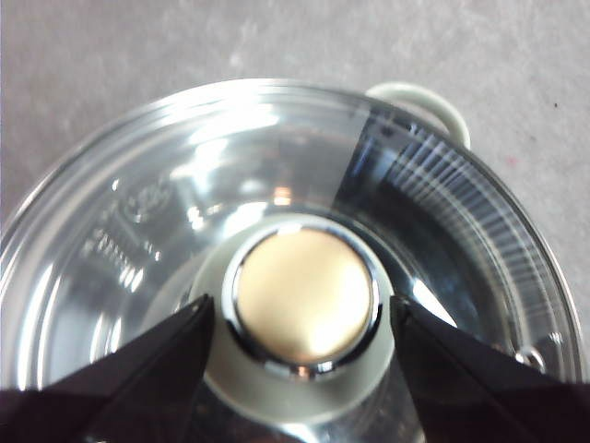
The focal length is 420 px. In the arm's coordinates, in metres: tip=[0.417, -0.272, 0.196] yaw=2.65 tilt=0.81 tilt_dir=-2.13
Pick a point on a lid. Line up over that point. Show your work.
Lid: at (177, 203)
Where the gripper would land: (301, 306)
Gap right in the picture ≈ -0.061 m
Gap up in the picture ≈ 0.074 m
Picture right, in the arm's axes = (cos(yaw), sin(yaw)) = (cos(2.65), sin(2.65)) = (-0.882, 0.472)
Picture up, in the arm's axes = (-sin(yaw), cos(yaw)) = (-0.472, -0.882)
Move = gap right × picture right + gap up × picture up = -0.061 × (-0.882, 0.472) + 0.074 × (-0.472, -0.882) = (0.019, -0.094) m
Goal = tip + move = (0.417, -0.272) + (0.019, -0.094) = (0.436, -0.366) m
Length of the move = √(0.019² + (-0.094)²) = 0.096 m
Lined up already (within 0.02 m)? 0.096 ≥ 0.02, so no
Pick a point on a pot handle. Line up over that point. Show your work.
Pot handle: at (390, 91)
Where the gripper would land: (301, 306)
Gap right in the picture ≈ 0.057 m
Gap up in the picture ≈ 0.143 m
Picture right, in the arm's axes = (cos(yaw), sin(yaw)) = (cos(2.65), sin(2.65)) = (-0.882, 0.472)
Picture up, in the arm's axes = (-sin(yaw), cos(yaw)) = (-0.472, -0.882)
Move = gap right × picture right + gap up × picture up = 0.057 × (-0.882, 0.472) + 0.143 × (-0.472, -0.882) = (-0.118, -0.099) m
Goal = tip + move = (0.417, -0.272) + (-0.118, -0.099) = (0.299, -0.371) m
Length of the move = √((-0.118)² + (-0.099)²) = 0.154 m
Lined up already (within 0.02 m)? 0.154 ≥ 0.02, so no
